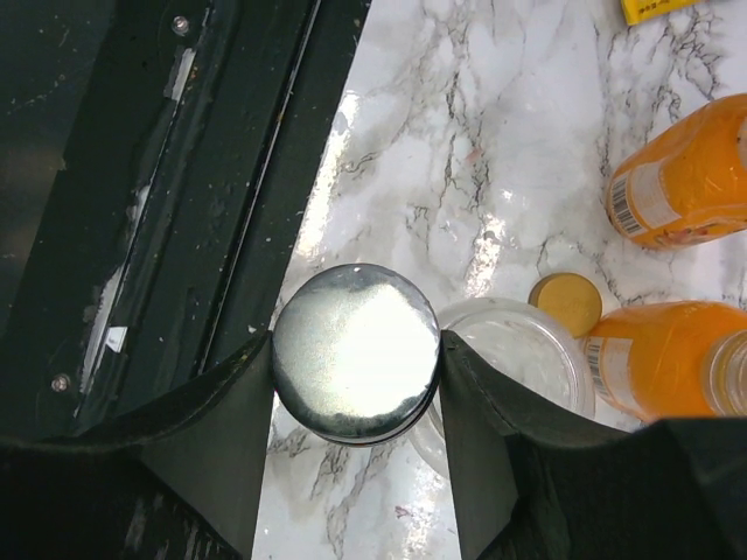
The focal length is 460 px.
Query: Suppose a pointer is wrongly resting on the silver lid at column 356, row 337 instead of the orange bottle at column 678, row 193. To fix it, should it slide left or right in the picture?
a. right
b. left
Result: a.
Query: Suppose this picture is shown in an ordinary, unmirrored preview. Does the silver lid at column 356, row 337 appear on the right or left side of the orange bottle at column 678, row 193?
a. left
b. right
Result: a.
